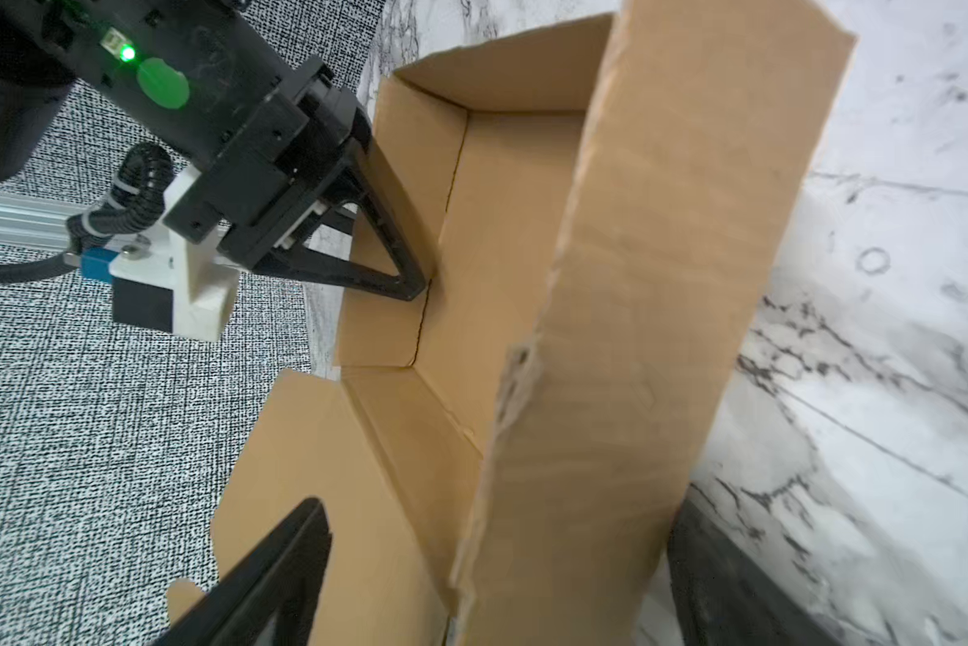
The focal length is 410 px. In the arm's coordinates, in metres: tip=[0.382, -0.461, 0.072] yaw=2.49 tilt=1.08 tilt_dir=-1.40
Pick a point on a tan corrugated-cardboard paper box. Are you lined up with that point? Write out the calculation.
Tan corrugated-cardboard paper box: at (590, 165)
Where the gripper would land if lowered vertically: (635, 479)
Gap right in the image ≈ 0.047 m (measured in the arm's xy plane; from this camera angle, the point appears left of the landing spot)
Gap up in the image ≈ 0.059 m
Image right, in the arm's axes = (cos(yaw), sin(yaw)) = (cos(2.49), sin(2.49)) = (-0.795, 0.606)
Image up, in the arm's axes = (-sin(yaw), cos(yaw)) = (-0.606, -0.795)
Move = gap right × image right + gap up × image up = 0.047 × (-0.795, 0.606) + 0.059 × (-0.606, -0.795) = (-0.073, -0.018) m
New position = tip + move = (0.382, -0.461) + (-0.073, -0.018) = (0.309, -0.479) m
Distance to move = √((-0.073)² + (-0.018)²) = 0.075 m
Lined up (within 0.02 m)? 0.075 ≥ 0.02, so no
